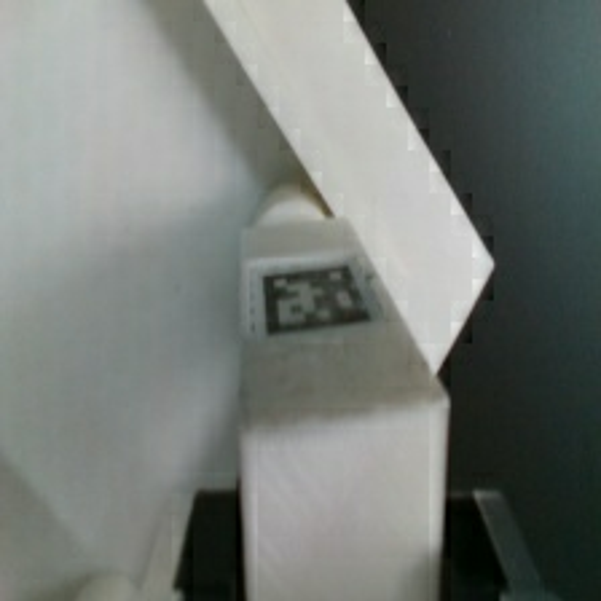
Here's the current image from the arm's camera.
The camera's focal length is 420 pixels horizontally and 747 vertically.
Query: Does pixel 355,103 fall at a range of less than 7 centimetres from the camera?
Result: no
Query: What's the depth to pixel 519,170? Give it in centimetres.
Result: 15.9 centimetres
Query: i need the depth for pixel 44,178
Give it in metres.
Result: 0.146 metres
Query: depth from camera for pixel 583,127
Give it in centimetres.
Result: 15.8 centimetres
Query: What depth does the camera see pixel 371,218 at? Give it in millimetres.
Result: 133 millimetres
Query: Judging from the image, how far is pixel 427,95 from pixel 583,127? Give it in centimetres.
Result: 6.0 centimetres
